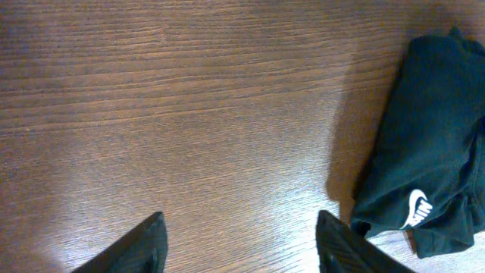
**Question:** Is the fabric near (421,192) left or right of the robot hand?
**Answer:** My answer: right.

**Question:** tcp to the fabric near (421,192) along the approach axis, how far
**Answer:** Estimated 0.098 metres.

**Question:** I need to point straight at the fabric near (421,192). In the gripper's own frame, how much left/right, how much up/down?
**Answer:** It's 0.155 metres right and 0.064 metres down.

